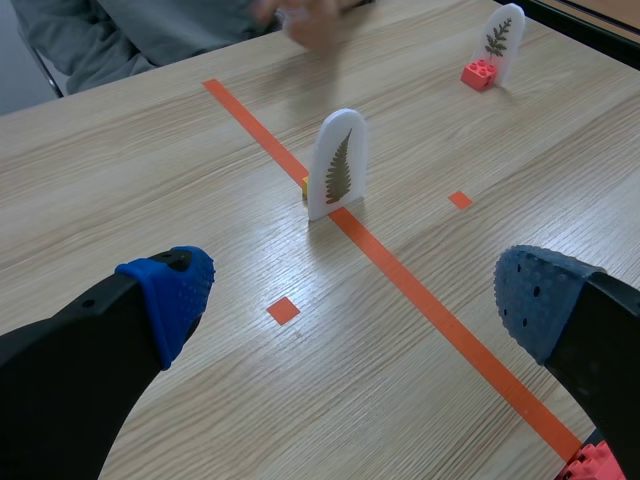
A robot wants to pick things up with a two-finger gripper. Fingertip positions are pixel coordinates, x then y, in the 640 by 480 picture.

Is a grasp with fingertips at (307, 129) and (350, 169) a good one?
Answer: Yes

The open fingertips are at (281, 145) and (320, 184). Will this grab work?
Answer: No

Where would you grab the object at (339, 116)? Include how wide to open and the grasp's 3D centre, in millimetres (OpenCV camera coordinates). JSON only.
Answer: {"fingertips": [[299, 158], [371, 127]], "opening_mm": 72, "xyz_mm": [11, -85, 320]}

